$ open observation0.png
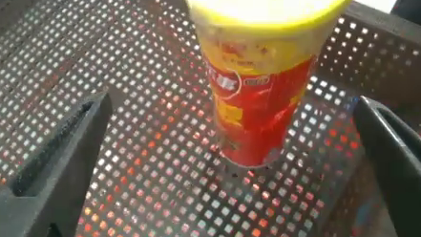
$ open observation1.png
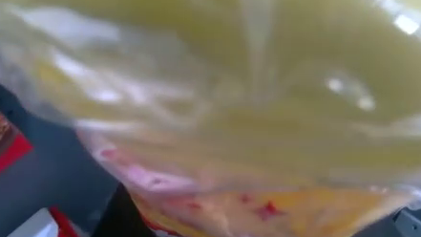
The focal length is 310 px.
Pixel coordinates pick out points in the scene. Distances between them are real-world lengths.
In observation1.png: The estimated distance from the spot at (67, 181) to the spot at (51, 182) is 0.7 in.
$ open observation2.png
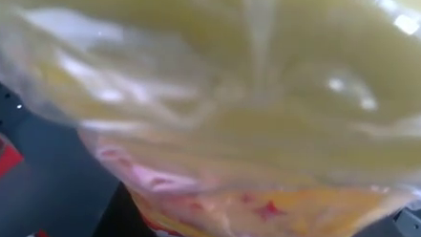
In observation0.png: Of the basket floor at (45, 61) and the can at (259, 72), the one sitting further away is the basket floor.
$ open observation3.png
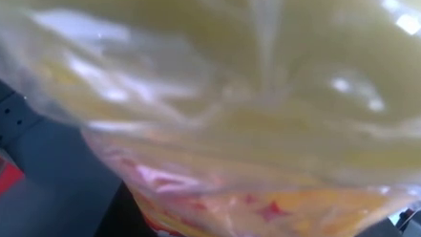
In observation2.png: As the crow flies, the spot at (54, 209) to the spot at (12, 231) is 1.6 in.
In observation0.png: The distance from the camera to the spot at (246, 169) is 12.0 in.
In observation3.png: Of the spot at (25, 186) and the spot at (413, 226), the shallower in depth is the spot at (25, 186).
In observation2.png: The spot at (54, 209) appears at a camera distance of 12.1 in.
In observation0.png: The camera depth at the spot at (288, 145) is 12.2 in.
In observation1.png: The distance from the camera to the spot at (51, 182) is 12.9 in.
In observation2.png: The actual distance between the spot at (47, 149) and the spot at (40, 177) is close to 1.3 in.
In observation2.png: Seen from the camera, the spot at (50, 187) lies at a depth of 12.5 in.
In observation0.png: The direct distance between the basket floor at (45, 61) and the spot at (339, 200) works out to 13.9 in.
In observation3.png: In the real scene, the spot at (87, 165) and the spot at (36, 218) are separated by 2.7 in, point to point.
